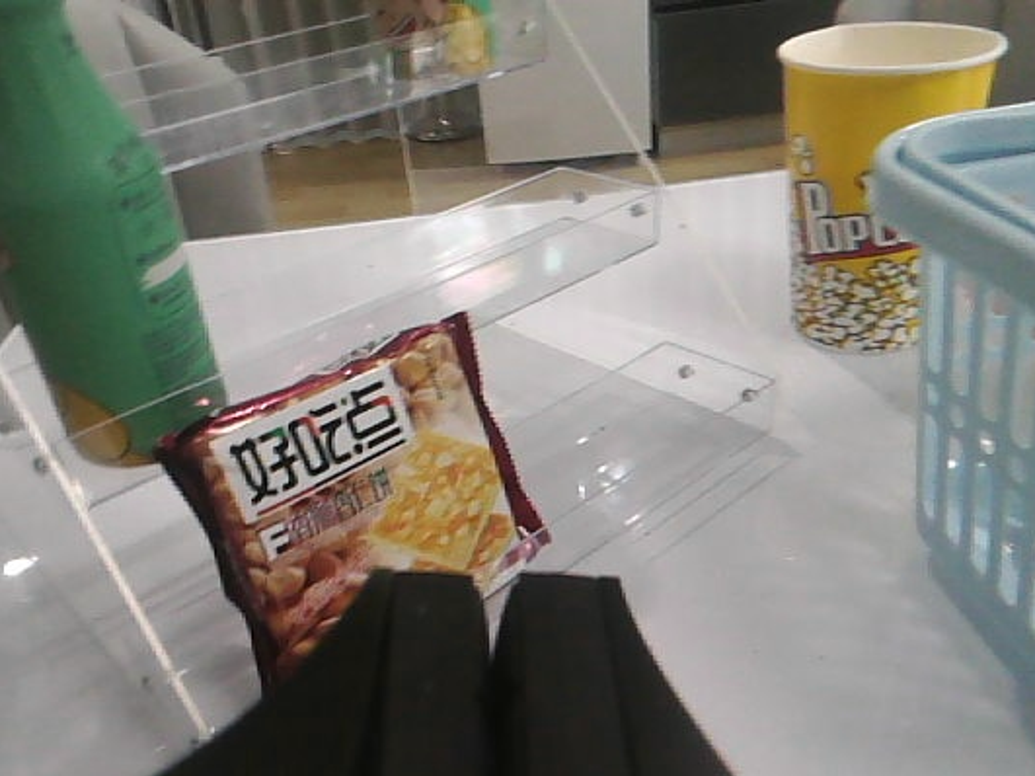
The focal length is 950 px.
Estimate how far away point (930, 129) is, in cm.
37.7
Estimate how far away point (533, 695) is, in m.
0.088
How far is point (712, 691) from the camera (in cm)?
38.6
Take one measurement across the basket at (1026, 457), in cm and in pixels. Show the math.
Real size ≈ 21.5 cm
Opposite edges: (996, 110), (996, 648)
Size in pixels = 648 - 110 = 538 px
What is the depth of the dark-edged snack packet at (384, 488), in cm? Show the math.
Real size ≈ 13.6 cm
Opposite edges: (216, 559), (502, 439)
Size in pixels = sqrt((502 - 216)^2 + (559 - 439)^2) = 310 px
Distance from the camera = focal length * real size / size in pixels = 950 * 13.6 / 310 = 41.7 cm
